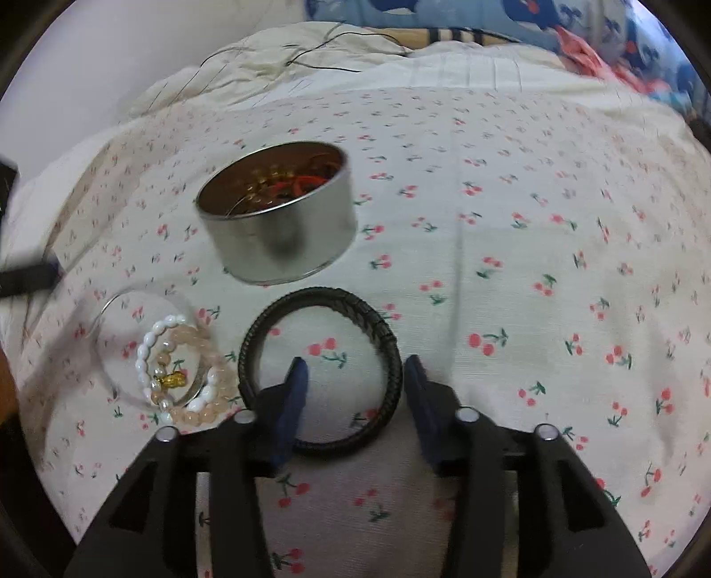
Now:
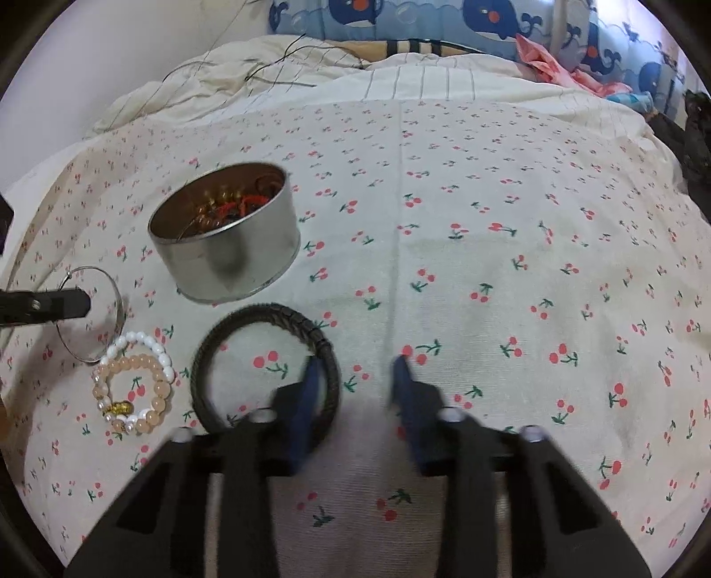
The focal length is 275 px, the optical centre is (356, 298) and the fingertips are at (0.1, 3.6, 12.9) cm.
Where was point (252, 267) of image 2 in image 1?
[307, 249]
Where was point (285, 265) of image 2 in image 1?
[343, 248]
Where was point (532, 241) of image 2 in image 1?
[590, 238]
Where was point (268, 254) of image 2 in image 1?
[324, 236]
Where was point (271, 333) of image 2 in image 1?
[329, 319]
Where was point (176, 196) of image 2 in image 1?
[223, 174]
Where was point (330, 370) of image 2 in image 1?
[394, 363]
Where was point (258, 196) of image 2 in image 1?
[312, 176]
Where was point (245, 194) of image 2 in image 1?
[298, 174]
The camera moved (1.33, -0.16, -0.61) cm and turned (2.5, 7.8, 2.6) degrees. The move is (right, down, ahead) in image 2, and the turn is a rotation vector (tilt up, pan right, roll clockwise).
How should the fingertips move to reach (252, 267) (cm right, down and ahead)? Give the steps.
Same point in image 1: (307, 249)
Lens distortion: too large to triangulate
Estimated depth ≈ 14.6 cm
Right of the camera ≈ -5.9 cm
Down from the camera ≈ -1.7 cm
Offset = (right, down, depth) - fingertips = (-5.9, -1.7, 14.6) - (0.1, 3.6, 12.9) = (-6.0, -5.3, 1.7) cm
Between the fingers? no
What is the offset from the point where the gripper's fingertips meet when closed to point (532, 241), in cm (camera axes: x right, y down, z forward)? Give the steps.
Same point in image 1: (590, 238)
Lens distortion: too large to triangulate
Estimated depth ≈ 14.6 cm
Right of the camera ≈ 11.2 cm
Down from the camera ≈ -3.6 cm
Offset = (right, down, depth) - fingertips = (11.2, -3.6, 14.6) - (0.1, 3.6, 12.9) = (11.1, -7.2, 1.7) cm
Between the fingers? no
